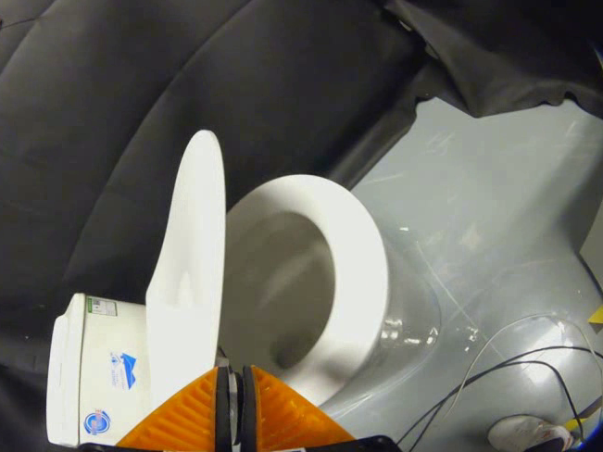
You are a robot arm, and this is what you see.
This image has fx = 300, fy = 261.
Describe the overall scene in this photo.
A white toilet with its lid raised stands on a shiny grey floor in front of dark, draped material. Orange gripper fingers reach in from the bottom edge, and some cables lie on the floor at the lower right.
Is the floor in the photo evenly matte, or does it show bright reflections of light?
It shows bright reflections
Looking at this photo, what's the depth of the tank at (95, 382) (inches)? Roughly is fine. Digits only.
13
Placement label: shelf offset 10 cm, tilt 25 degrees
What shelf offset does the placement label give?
10 cm
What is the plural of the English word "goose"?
Geese
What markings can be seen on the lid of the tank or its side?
The tank has blue logo-like stickers and a small label with green on it.
